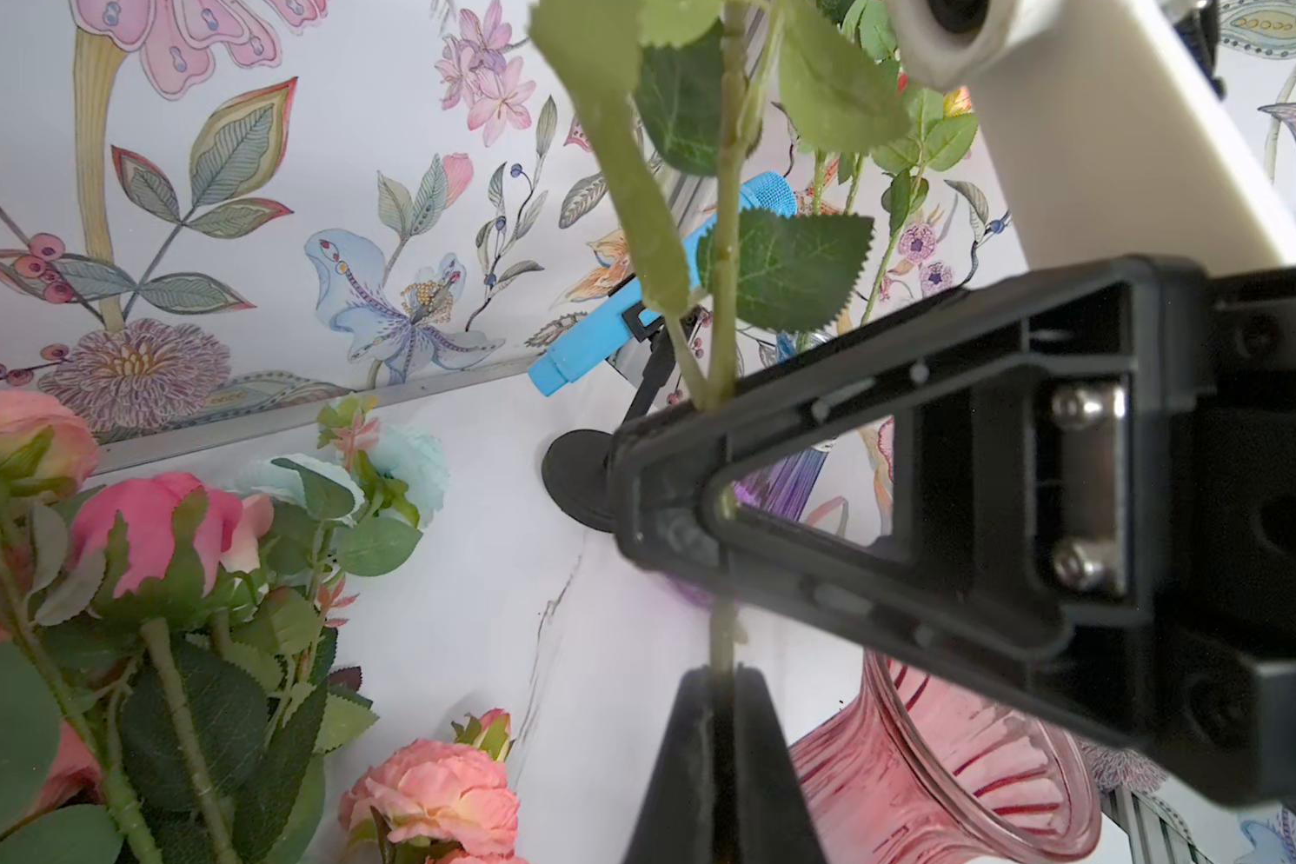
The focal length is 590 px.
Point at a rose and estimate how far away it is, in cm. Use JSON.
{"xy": [441, 795], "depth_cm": 24.2}
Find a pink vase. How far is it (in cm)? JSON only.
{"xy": [940, 781], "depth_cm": 18.9}
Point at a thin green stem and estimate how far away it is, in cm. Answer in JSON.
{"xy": [157, 636], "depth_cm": 22.8}
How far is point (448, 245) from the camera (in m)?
0.489
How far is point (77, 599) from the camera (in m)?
0.221
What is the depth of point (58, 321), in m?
0.310
